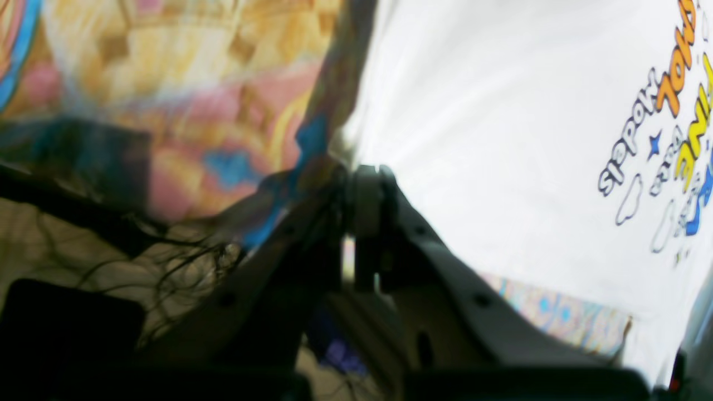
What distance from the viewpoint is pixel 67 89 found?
0.087 meters

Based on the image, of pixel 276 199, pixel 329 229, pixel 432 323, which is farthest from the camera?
pixel 276 199

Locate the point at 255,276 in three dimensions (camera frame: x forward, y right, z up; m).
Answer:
(0.070, -0.025, -0.017)

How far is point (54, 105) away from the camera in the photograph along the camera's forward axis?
0.286ft

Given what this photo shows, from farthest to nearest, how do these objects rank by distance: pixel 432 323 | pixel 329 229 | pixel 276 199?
pixel 276 199 > pixel 329 229 > pixel 432 323

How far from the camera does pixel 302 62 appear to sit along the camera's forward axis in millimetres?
112

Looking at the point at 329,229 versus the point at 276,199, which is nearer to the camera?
the point at 329,229

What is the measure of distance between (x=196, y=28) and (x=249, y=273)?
81 millimetres

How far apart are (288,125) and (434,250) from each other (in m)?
0.073

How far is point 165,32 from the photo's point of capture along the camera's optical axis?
93mm

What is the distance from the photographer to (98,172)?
0.095m

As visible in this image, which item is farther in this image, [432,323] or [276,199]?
[276,199]

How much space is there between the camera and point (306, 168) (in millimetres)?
117

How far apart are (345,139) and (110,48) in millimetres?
77

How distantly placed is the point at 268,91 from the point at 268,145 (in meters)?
0.019

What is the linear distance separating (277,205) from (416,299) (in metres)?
0.064

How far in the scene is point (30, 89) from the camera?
0.084 m

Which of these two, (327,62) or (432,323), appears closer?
(432,323)

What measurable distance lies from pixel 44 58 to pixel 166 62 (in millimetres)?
30

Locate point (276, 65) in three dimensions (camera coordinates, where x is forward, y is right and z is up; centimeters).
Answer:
(10.9, -3.1, 5.0)

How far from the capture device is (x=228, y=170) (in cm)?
11.1

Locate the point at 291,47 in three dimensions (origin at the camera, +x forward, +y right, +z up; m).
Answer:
(0.109, -0.026, 0.056)

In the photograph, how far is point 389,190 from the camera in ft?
0.333
